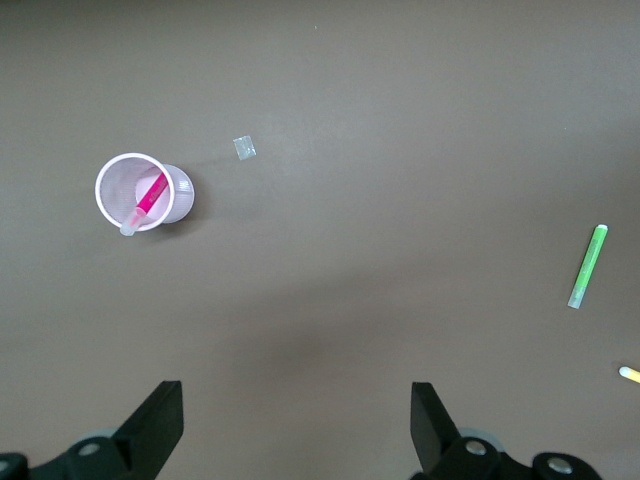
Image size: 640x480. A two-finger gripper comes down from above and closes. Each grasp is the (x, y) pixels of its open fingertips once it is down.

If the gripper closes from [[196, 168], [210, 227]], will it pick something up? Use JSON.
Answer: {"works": false, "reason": "misses"}

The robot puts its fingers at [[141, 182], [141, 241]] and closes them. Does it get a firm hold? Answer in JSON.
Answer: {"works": true}

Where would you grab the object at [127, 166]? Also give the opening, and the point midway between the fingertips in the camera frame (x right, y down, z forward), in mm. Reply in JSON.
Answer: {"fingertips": [[165, 194], [193, 199]], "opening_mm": 35, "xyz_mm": [-177, -58, 477]}

